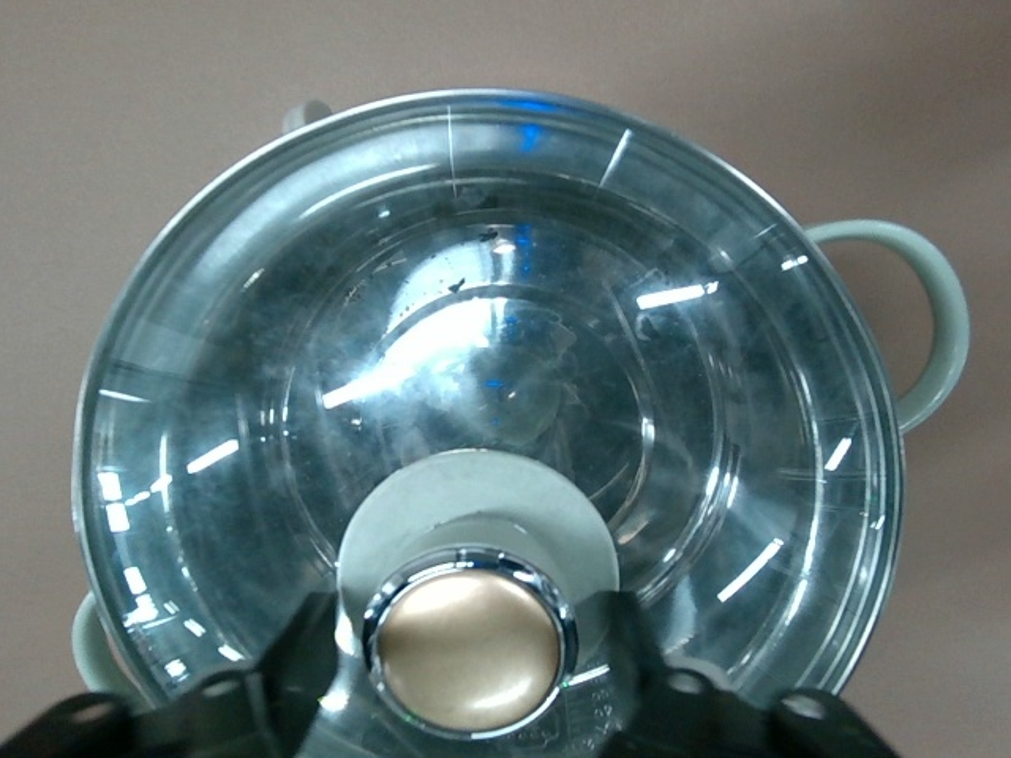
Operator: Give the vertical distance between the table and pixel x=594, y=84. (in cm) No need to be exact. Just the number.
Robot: 0
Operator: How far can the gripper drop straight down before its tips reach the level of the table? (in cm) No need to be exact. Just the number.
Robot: 16
